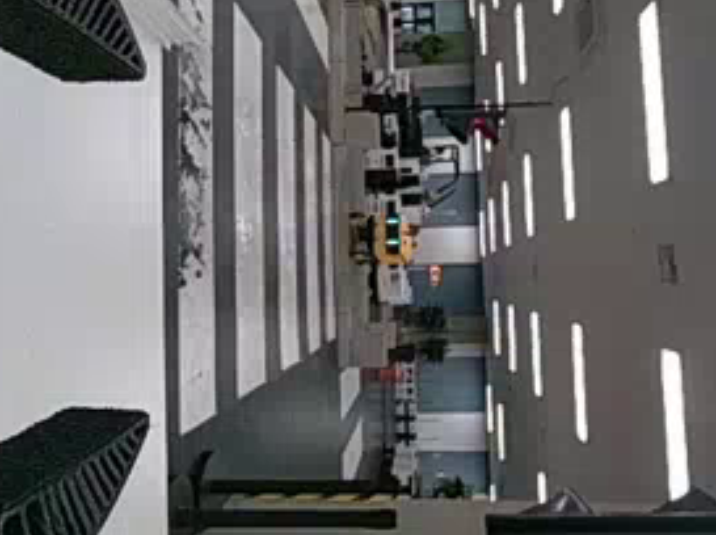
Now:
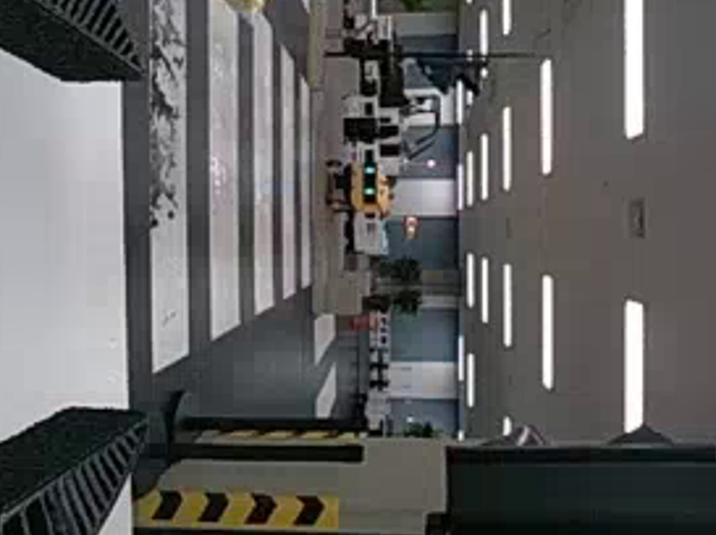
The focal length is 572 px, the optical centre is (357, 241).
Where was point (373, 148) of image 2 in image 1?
[395, 198]
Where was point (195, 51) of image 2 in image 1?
[221, 113]
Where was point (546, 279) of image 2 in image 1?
[576, 327]
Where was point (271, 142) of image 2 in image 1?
[294, 197]
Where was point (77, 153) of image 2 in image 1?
[123, 242]
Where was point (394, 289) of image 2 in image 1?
[420, 339]
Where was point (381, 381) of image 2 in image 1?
[408, 434]
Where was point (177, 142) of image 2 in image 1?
[204, 202]
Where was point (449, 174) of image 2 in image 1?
[471, 221]
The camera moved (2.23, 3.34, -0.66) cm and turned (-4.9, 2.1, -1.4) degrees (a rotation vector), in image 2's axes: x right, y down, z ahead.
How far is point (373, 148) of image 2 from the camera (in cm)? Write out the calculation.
Same point in image 1: (395, 198)
Lens distortion: small
Without the rotation = (395, 198) rotated by (4.9, -2.1, 1.4) degrees = (376, 149)
Shift in x = 376 − 373 = 3 px, too small to triangulate
Depth ≈ 901.1 cm
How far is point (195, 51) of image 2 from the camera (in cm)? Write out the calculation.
Same point in image 1: (221, 113)
Lens distortion: small
Without the rotation = (221, 113) rotated by (4.9, -2.1, 1.4) degrees = (199, 55)
Shift in x = 199 − 195 = 4 px, too small to triangulate
Depth ≈ 288.5 cm
